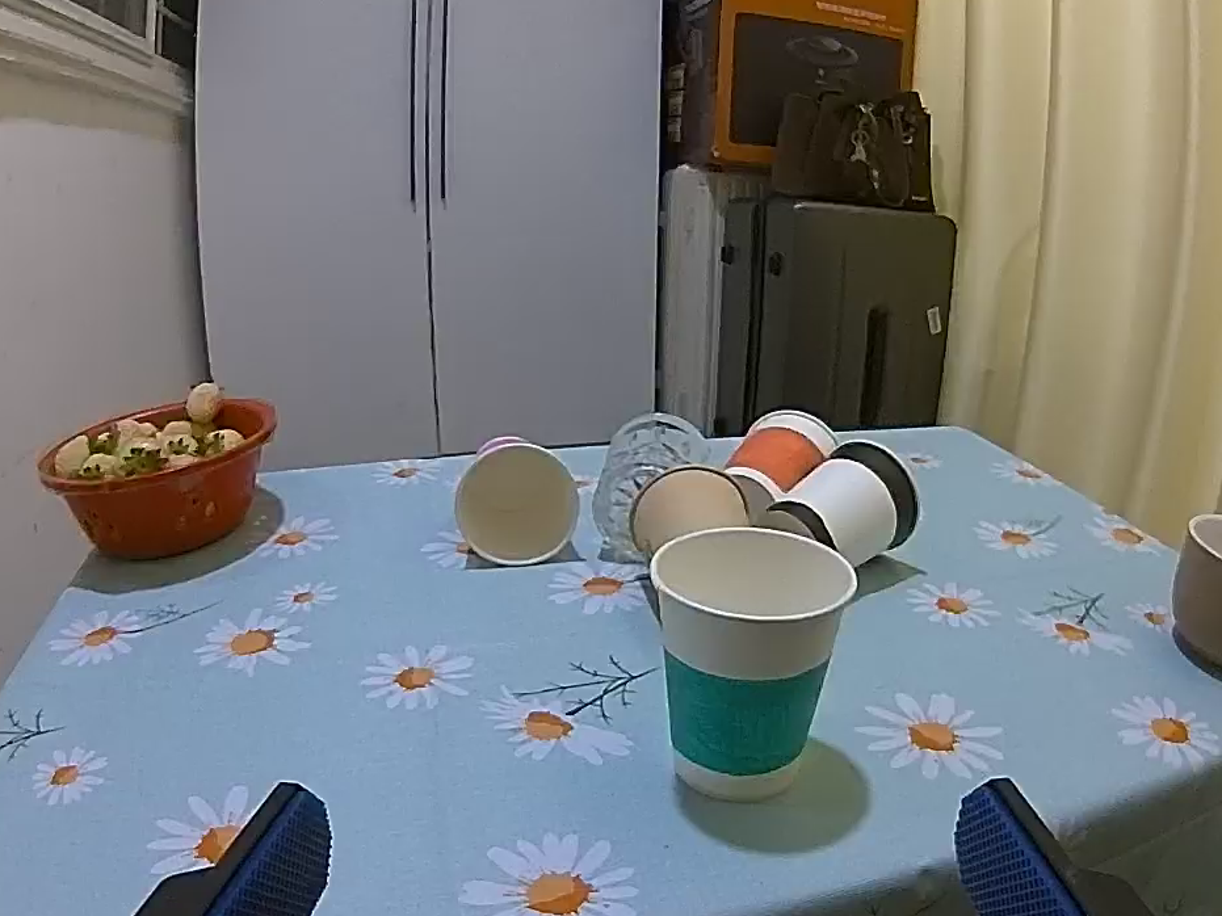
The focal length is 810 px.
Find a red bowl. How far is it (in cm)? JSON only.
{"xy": [173, 511], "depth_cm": 46.3}
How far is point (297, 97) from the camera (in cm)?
135.2
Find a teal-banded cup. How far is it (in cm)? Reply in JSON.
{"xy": [735, 646], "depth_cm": 27.3}
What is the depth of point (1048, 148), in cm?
108.4
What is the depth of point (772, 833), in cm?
29.6
